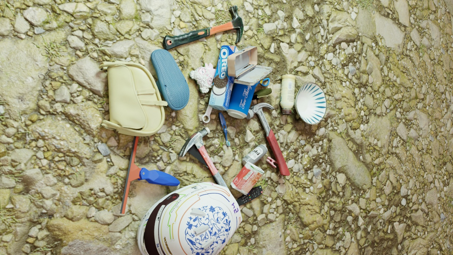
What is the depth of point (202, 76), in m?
1.127
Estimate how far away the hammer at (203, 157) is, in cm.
116.2
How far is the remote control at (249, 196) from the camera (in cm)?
125.7
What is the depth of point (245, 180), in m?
1.192
